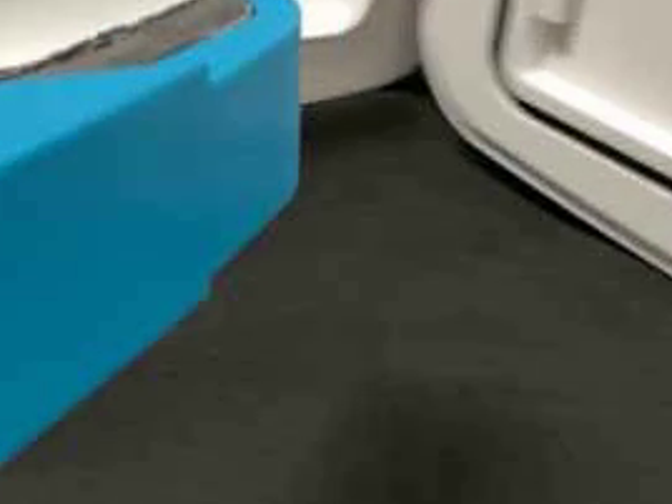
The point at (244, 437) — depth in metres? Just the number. 0.235
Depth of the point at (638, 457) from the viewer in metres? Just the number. 0.240
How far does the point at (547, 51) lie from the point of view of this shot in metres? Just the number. 0.283
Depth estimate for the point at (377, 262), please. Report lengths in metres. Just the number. 0.281
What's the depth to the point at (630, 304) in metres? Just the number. 0.275
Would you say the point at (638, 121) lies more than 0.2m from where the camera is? yes
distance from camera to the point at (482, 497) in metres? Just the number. 0.229
